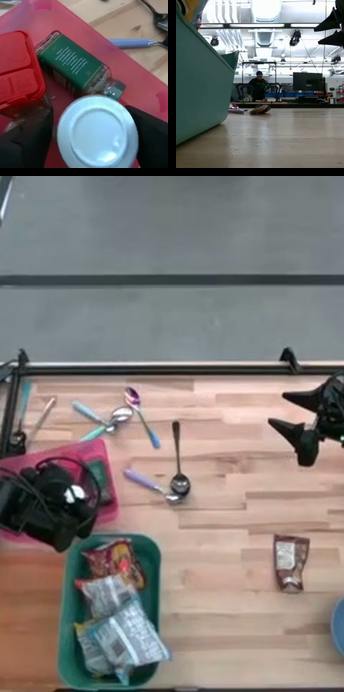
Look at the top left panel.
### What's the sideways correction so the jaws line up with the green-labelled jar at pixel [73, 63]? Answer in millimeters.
12 mm left

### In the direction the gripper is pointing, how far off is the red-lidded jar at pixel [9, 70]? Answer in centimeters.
1.4 cm

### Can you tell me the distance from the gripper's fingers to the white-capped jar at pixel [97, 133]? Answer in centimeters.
3.1 cm

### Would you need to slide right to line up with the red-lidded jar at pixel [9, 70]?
No

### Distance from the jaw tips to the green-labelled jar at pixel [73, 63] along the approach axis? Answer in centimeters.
6.5 cm

